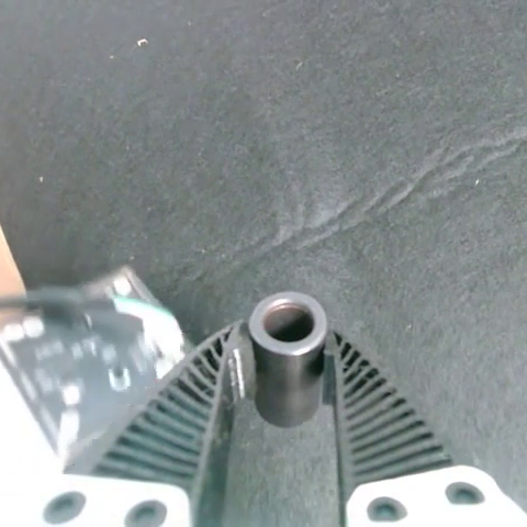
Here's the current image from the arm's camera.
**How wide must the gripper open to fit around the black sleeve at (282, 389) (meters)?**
Around 0.017 m.

